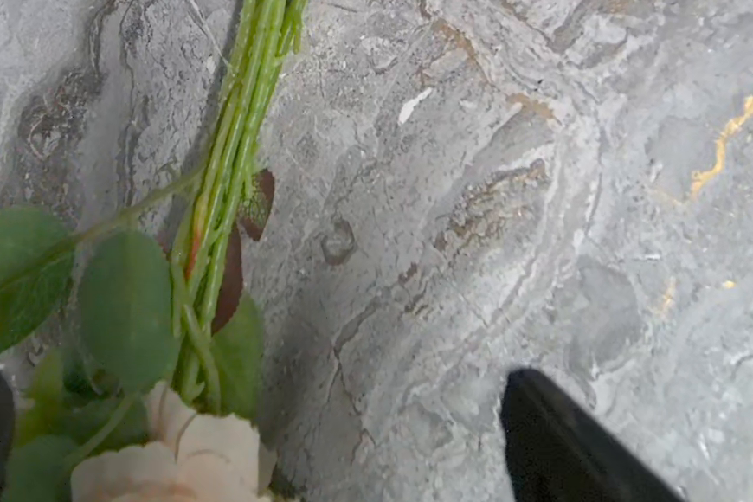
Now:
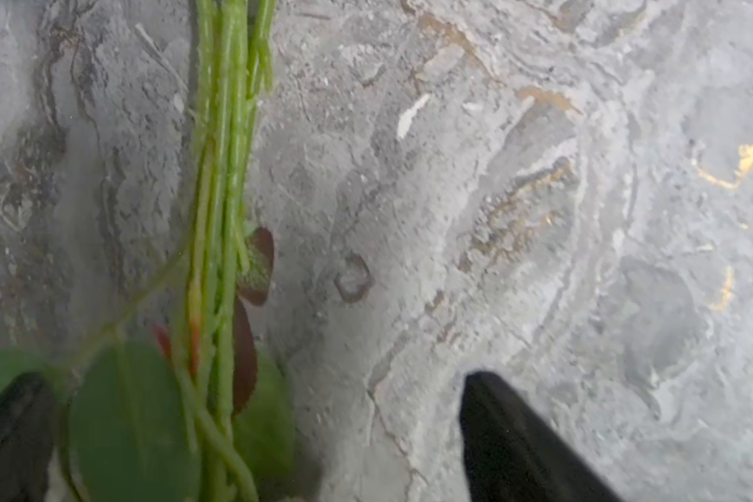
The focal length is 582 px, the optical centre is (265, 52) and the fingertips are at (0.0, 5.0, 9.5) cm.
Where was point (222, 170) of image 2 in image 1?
[243, 111]
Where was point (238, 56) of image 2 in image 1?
[274, 19]
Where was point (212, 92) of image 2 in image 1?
[246, 46]
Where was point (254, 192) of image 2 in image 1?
[265, 148]
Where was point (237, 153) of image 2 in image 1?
[259, 99]
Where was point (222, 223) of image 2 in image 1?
[235, 155]
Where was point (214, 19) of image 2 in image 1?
out of view
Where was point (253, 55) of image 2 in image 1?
[287, 22]
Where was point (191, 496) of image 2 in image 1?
[165, 379]
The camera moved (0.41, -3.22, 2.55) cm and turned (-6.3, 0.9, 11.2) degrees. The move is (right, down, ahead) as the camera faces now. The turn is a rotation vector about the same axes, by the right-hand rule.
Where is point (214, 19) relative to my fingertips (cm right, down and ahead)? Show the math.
Match in image 1: out of view, so can't triangulate
Depth ≈ 18.0 cm
Right of the camera = (x - centre x) · depth / focal length = (214 - 265) · 18.0 / 582 = -1.6 cm
Down from the camera = (y - centre y) · depth / focal length = (19 - 52) · 18.0 / 582 = -1.0 cm
From the fingertips = (right, down, depth) - fingertips = (-1.6, -1.0, 18.0) - (0.0, 5.0, 9.5) = (-1.6, -6.0, 8.5) cm
Between the fingers? no
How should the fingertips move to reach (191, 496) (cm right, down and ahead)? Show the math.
Match in image 1: (165, 379)
Lens distortion: small
With the camera's turn undone = (165, 379) rotated by (6.3, -0.9, -11.2) degrees = (217, 313)
Disparity in y = 313 - 496 = -183 px
Pixels from centre = 313 - 52 = 261 px
Depth = (focal length · move down - pixels from centre · move ahead) / disparity = (582 · (-3.22) - 261 · 2.55) / (-183) = (-1874.04 - 665.55) / (-183) = -2539.59 / (-183) = 13.9 cm
Right of the camera ≈ -1.7 cm
Down from the camera ≈ 9.9 cm
From the fingertips = (right, down, depth) - fingertips = (-1.7, 9.9, 13.9) - (0.0, 5.0, 9.5) = (-1.7, 4.9, 4.4) cm
Between the fingers? no
